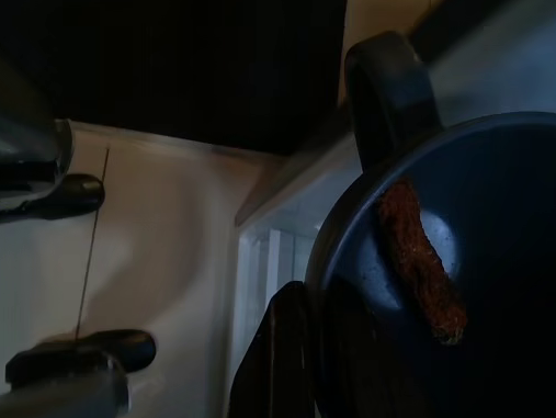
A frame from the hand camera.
> Which sits further from the lens, the dark pan near x=481, y=297 or the spot at pixel x=381, y=171?
As for the spot at pixel x=381, y=171 and the dark pan near x=481, y=297, the farther away is the dark pan near x=481, y=297.
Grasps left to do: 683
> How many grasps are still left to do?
There are 683 grasps left to do.
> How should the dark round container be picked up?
Grasp it firmly by its handle and keep it level so that nothing falls out.
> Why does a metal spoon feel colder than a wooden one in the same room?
Metal conducts heat away from your hand faster than wood does.
> So how far is the spot at pixel x=125, y=226 from the spot at pixel x=133, y=257, in cm?
The straight-line distance between the spot at pixel x=125, y=226 and the spot at pixel x=133, y=257 is 5.0 cm.
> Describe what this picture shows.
In a dimly lit scene, a dark round vessel with a loop handle holds a rough, reddish-brown elongated item, with a pale surface and black rounded parts to the left.
> Let me check the distance from the spot at pixel x=166, y=302 to the dark pan near x=481, y=297. Answer in cm.
The distance from the spot at pixel x=166, y=302 to the dark pan near x=481, y=297 is 59.9 cm.
> Report the point-to-point distance between the spot at pixel x=487, y=200 and the spot at pixel x=381, y=171. Answer in cm.
The spot at pixel x=487, y=200 and the spot at pixel x=381, y=171 are 5.6 cm apart.
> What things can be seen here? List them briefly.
dark round vessel with a handle, rough brown elongated item, pale surface, black rounded parts
